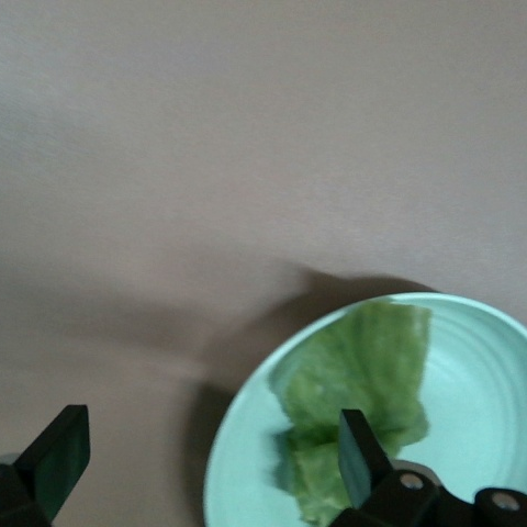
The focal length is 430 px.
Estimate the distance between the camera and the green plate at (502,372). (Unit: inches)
8.9

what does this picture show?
it shows a piece of leafy green that looks like lettuce on a light mint plate, with a black gripper reaching in from the bottom.

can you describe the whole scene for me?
a round pale mint plate with a crinkled green leaf on it sits on a plain greyish-beige surface. two dark gripper fingers come in from the bottom edge, one of them over the plate. soft shadows fall on the surface around the plate, and the rest of it is empty.

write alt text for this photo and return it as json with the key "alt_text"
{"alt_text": "a leafy green piece on a pale mint plate, with black gripper fingers at the bottom of the view"}

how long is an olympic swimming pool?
an olympic swimming pool is 50 metres long.

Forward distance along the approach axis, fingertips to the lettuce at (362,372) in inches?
1.1

